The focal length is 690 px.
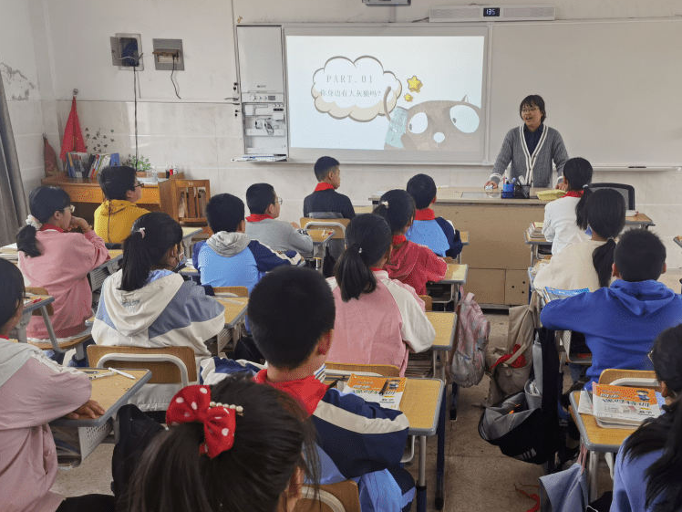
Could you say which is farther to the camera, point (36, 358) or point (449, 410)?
point (449, 410)

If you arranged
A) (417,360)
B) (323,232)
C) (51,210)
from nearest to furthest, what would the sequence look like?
(417,360) < (51,210) < (323,232)

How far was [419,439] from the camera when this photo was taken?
226 cm

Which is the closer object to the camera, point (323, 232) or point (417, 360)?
point (417, 360)

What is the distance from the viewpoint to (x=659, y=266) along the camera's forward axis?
7.82 feet

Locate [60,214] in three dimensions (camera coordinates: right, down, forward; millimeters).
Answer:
(-1533, -219, 3951)

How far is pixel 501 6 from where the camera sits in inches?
247

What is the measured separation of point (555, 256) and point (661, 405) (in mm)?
1532

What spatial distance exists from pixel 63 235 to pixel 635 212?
3.85 m

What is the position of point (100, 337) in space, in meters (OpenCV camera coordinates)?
(-0.91, 0.31, 2.70)

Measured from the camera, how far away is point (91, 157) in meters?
7.06

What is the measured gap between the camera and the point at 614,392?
2012 mm

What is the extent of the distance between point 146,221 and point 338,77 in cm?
443

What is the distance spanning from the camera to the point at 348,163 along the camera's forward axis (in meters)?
6.90

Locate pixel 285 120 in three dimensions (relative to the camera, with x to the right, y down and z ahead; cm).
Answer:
(-53, -132, 689)

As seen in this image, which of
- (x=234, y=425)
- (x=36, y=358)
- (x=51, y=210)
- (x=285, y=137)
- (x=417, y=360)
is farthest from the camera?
(x=285, y=137)

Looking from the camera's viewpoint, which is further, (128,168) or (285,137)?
(285,137)

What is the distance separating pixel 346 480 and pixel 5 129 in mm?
5664

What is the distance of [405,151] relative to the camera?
676 centimetres

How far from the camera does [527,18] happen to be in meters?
6.24

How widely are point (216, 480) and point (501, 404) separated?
2.30 meters

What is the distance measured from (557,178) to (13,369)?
5.57m

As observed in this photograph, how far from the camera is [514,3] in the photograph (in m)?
6.27
